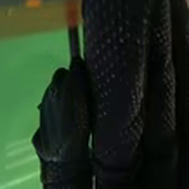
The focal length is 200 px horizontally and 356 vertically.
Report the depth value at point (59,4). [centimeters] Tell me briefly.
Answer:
The distance from the camera to point (59,4) is 29.8 cm.
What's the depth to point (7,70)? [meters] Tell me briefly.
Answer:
The distance between the lens and point (7,70) is 1.179 m.
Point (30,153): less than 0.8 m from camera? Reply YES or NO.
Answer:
NO.
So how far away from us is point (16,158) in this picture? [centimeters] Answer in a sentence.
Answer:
Seen from the camera, point (16,158) lies at a depth of 119.4 cm.
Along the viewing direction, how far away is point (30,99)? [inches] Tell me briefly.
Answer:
The depth of point (30,99) is 47.4 in.
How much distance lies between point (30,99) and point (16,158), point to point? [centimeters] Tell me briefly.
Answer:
As the crow flies, point (30,99) to point (16,158) is 20.0 cm.
